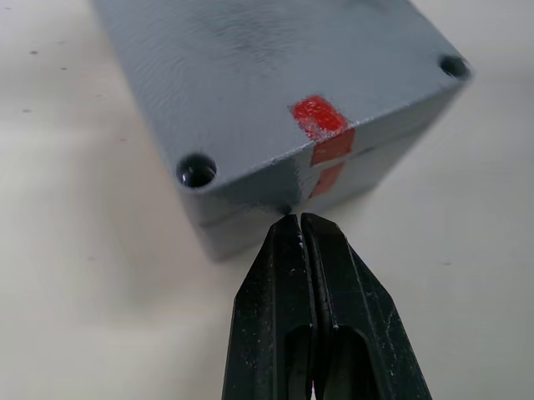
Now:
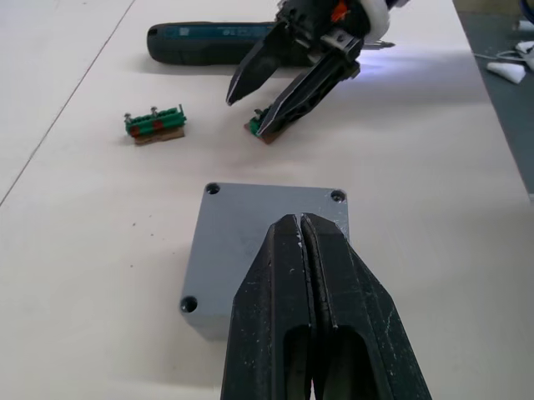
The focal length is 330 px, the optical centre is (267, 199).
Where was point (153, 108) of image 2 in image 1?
out of view
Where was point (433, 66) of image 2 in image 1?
out of view
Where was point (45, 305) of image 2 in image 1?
out of view
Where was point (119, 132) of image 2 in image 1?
out of view
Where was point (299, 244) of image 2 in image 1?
on the gripper
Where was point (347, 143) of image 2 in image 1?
out of view
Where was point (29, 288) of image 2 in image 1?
out of view
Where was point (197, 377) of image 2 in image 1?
[137, 267]
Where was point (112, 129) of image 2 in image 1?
out of view
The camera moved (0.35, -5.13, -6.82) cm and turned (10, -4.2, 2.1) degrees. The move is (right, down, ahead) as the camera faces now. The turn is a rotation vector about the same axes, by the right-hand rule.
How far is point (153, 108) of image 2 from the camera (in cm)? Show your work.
Same point in image 1: out of view, so can't triangulate
Depth ~ 26.1 cm
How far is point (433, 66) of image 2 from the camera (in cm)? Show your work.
Same point in image 1: out of view, so can't triangulate
Depth ~ 32.8 cm
